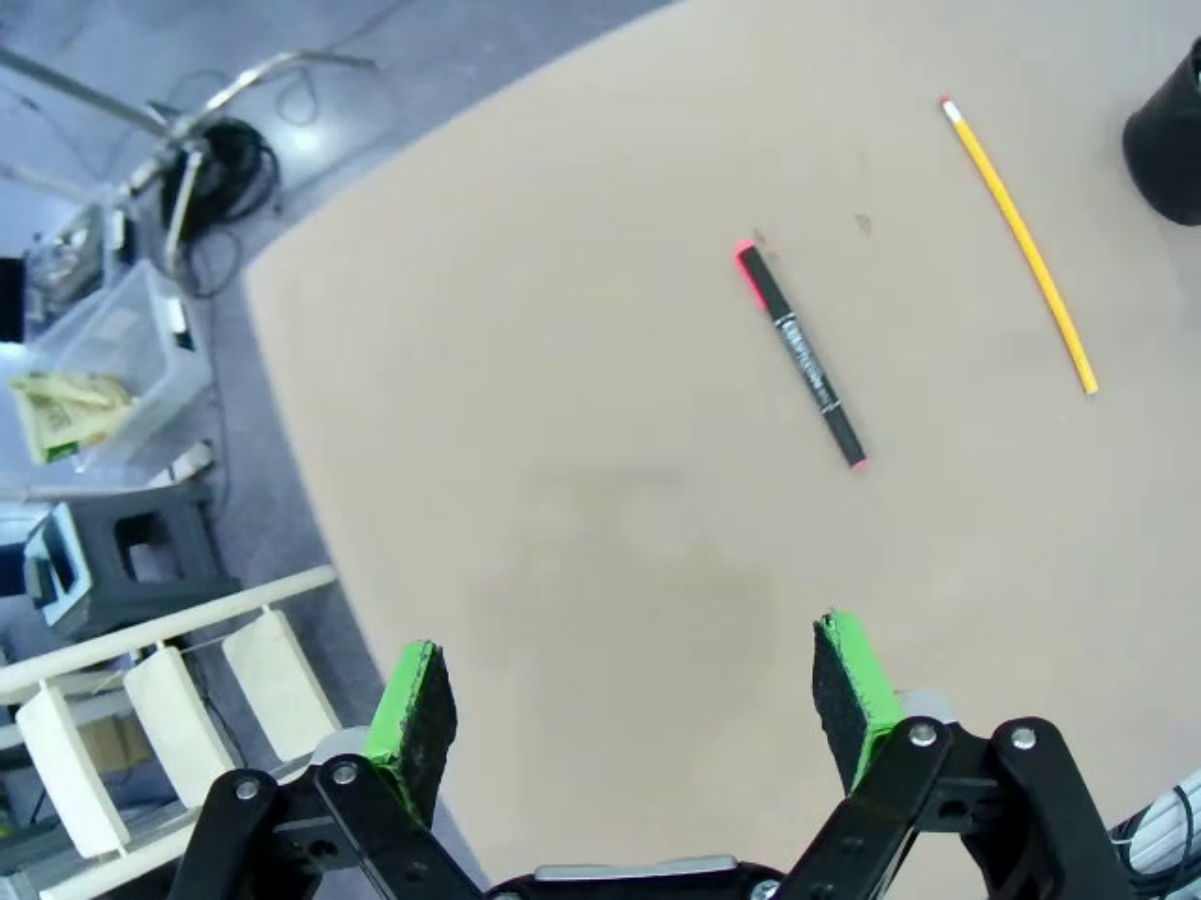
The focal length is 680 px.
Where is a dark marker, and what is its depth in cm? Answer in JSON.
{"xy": [747, 257], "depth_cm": 34.4}
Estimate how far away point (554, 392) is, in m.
0.38
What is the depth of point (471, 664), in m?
0.39
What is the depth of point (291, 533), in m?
1.47
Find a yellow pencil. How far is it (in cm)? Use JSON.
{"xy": [965, 132], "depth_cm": 31.7}
